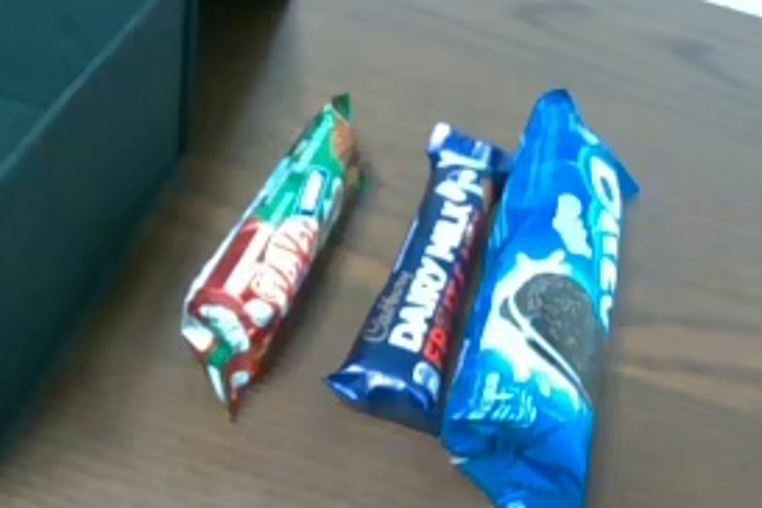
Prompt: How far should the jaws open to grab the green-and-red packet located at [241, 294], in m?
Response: ~0.027 m

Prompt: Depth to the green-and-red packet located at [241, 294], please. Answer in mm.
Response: ~280 mm

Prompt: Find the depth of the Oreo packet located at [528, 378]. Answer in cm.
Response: ~25.4 cm

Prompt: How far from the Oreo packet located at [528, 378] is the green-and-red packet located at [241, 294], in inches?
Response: ~3.6 in

